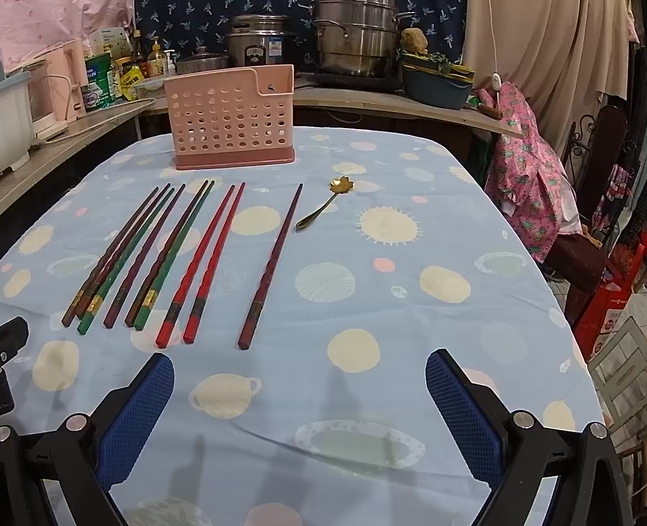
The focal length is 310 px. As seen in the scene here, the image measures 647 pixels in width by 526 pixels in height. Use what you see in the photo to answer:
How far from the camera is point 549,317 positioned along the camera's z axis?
0.758ft

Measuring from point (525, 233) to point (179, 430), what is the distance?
3.610 ft

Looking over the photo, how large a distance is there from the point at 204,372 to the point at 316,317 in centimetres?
9.0

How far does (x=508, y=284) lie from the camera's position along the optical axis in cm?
26.3

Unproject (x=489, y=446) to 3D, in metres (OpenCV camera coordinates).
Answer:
(0.045, 0.048, 0.063)

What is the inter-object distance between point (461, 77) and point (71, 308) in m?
1.008

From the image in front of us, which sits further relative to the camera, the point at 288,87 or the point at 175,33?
the point at 175,33

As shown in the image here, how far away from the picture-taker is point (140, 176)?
421 mm

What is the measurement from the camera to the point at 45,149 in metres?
0.407

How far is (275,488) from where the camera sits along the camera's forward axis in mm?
133

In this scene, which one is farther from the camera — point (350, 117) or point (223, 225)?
point (350, 117)

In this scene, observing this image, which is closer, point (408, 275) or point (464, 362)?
point (464, 362)

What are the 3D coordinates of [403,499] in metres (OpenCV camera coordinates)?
(0.046, 0.128, 0.130)

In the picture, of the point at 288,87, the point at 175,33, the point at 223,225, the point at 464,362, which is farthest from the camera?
the point at 175,33

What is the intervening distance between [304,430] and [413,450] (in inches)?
2.57

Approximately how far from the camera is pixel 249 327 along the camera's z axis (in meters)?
0.215

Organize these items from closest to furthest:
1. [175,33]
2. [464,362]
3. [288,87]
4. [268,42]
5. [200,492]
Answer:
[200,492] → [464,362] → [288,87] → [268,42] → [175,33]

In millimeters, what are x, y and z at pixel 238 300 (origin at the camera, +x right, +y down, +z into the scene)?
(-66, 30, 238)

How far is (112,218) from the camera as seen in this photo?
1.071ft

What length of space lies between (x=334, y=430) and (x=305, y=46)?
1389 mm

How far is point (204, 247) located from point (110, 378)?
0.150 m

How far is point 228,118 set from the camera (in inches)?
15.63

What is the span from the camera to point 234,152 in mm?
429
